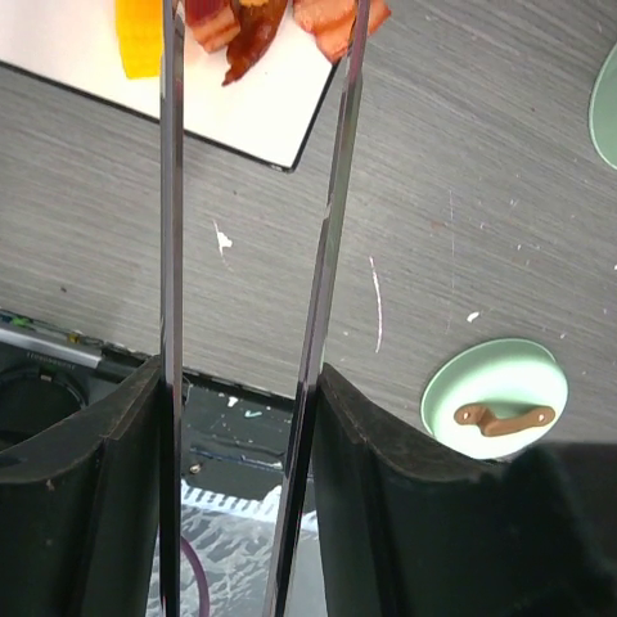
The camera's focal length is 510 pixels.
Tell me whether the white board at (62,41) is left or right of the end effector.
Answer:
Left
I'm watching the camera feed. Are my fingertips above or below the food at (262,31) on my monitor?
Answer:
Below
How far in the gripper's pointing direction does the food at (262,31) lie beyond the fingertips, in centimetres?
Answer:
16.1 cm
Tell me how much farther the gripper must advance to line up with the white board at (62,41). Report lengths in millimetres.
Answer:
164 mm
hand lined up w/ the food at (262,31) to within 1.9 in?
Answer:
Yes
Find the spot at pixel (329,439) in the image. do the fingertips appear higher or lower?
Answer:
Higher
